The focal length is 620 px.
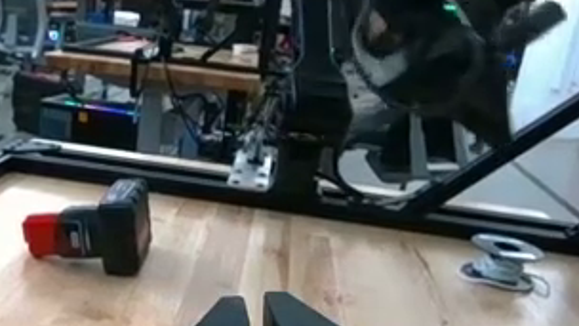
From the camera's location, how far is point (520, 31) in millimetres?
513

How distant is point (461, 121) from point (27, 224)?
1.305ft

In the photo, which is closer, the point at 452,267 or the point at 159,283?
the point at 159,283

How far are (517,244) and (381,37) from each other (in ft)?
1.007

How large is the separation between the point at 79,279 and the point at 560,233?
22.81 inches

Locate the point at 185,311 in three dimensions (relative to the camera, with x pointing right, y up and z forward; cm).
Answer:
(-8.3, -11.9, 48.3)

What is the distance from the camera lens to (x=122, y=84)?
230.2 centimetres

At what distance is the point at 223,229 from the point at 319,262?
0.380ft

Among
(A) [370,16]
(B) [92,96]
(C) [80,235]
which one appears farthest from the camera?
(B) [92,96]

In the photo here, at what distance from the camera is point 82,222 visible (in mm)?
515

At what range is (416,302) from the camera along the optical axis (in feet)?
1.876

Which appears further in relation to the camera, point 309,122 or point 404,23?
point 309,122

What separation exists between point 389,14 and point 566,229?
1.336 feet

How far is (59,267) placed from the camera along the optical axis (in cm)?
52.2

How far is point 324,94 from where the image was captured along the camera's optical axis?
2.324 ft

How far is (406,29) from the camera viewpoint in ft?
1.825

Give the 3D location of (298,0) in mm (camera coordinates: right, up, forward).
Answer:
(7, 184, 734)

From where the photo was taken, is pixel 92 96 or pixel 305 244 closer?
pixel 305 244

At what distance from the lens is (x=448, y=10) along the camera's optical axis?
1.777 ft

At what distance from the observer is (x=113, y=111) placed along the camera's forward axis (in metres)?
2.505

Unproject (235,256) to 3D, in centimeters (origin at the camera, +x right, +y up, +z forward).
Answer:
(-5.5, -9.3, 60.9)

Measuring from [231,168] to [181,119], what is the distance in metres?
1.700

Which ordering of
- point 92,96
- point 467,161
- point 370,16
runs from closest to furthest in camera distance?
point 370,16, point 467,161, point 92,96
